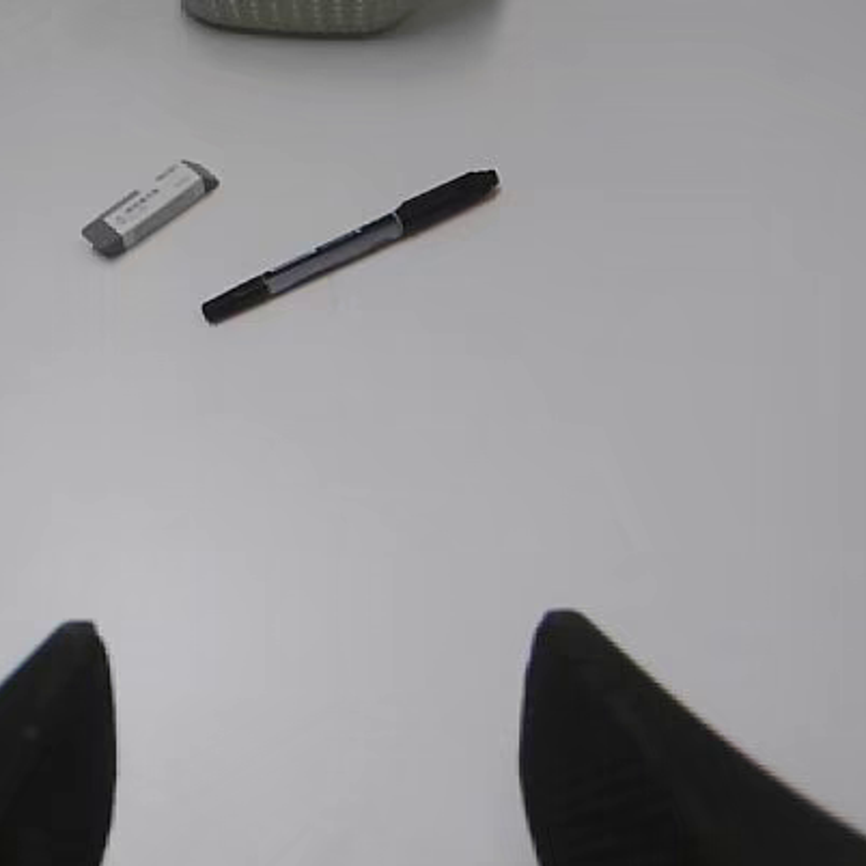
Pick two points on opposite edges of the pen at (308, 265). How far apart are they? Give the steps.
True span: about 13.8 cm
Endpoints: (203, 315), (497, 177)
Span in the image = sqrt((497 - 203)^2 + (315 - 177)^2) = 325 px
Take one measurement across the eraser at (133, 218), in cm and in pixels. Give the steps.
True span: about 6.1 cm
Endpoints: (91, 248), (205, 168)
Span in the image = sqrt((205 - 91)^2 + (248 - 168)^2) = 139 px
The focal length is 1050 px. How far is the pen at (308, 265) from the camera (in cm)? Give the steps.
Depth = focal length * true span / span in the image = 1050 * 13.8 / 325 = 44.6 cm
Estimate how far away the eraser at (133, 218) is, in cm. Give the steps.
Depth = focal length * true span / span in the image = 1050 * 6.1 / 139 = 46.1 cm
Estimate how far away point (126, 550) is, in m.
0.374
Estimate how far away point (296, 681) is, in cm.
34.6
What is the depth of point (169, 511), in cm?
38.1
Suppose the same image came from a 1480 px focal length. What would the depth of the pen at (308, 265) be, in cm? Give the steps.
Depth = focal length * true span / span in the image = 1480 * 13.8 / 325 = 62.8 cm
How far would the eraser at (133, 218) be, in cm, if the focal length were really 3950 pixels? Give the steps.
Depth = focal length * true span / span in the image = 3950 * 6.1 / 139 = 173.3 cm
